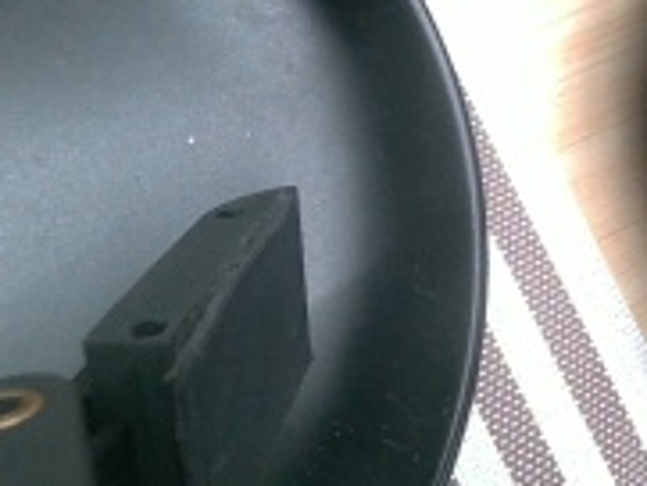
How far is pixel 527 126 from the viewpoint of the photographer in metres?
0.188

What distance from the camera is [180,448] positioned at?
0.073 metres

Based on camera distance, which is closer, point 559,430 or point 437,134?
point 437,134

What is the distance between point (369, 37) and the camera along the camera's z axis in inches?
6.24

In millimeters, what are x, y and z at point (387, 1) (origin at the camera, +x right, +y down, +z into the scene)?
(13, -49, 156)

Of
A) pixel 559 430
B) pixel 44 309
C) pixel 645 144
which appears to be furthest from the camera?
pixel 645 144

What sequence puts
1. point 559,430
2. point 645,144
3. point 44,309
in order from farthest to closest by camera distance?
point 645,144 > point 559,430 > point 44,309

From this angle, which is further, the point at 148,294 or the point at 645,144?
the point at 645,144

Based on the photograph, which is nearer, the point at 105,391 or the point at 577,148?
the point at 105,391

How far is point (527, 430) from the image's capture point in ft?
0.568

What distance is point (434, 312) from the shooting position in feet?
0.483

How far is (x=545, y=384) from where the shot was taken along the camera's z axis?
0.176m

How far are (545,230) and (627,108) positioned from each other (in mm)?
45

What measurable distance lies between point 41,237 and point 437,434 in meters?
0.079

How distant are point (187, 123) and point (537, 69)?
0.294 feet

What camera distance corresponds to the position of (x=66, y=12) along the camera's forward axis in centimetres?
15.9

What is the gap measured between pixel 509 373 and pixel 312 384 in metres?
0.050

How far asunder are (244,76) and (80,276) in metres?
0.050

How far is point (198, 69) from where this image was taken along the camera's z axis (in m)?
0.162

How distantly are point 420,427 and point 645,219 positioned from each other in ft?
0.301

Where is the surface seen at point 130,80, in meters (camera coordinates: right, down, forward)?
(-0.036, -0.032, 0.159)

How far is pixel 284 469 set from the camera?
0.146 metres

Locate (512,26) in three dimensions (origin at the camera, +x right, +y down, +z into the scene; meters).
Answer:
(0.049, -0.056, 0.192)
